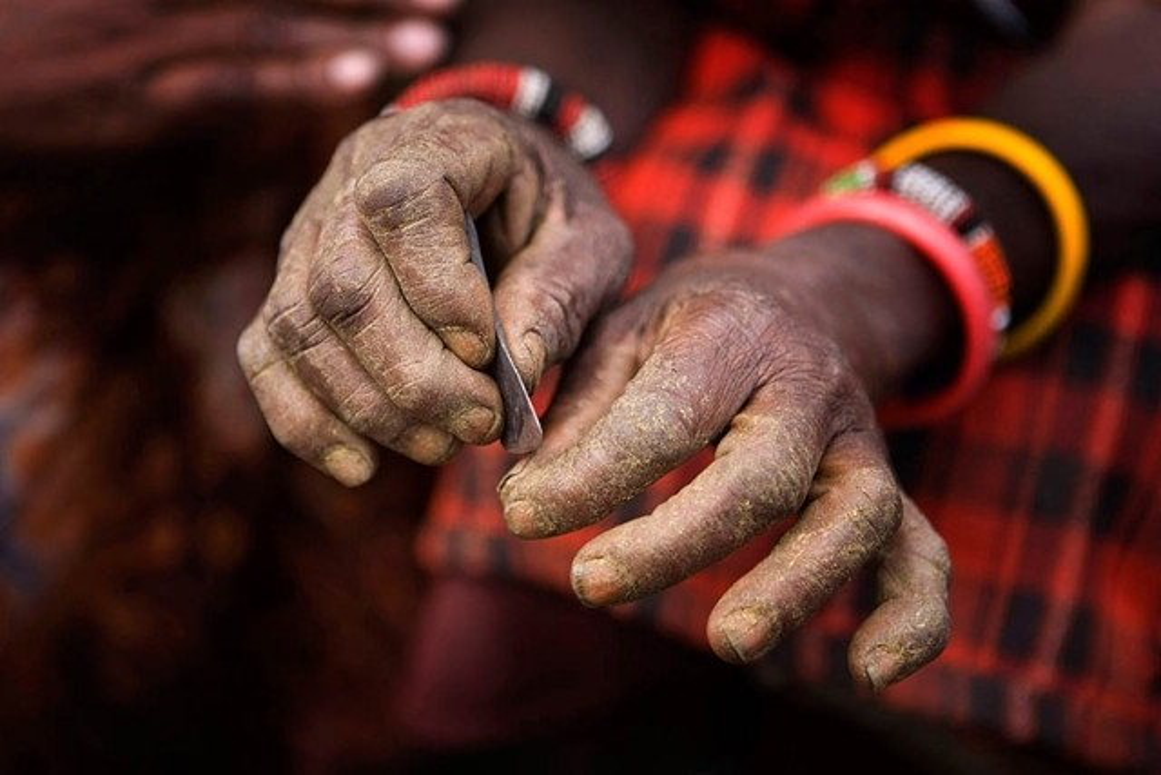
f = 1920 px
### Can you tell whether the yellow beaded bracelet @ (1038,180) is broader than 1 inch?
Yes

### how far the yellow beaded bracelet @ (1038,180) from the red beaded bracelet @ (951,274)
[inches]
1.8

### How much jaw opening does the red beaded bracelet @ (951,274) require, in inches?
2.7

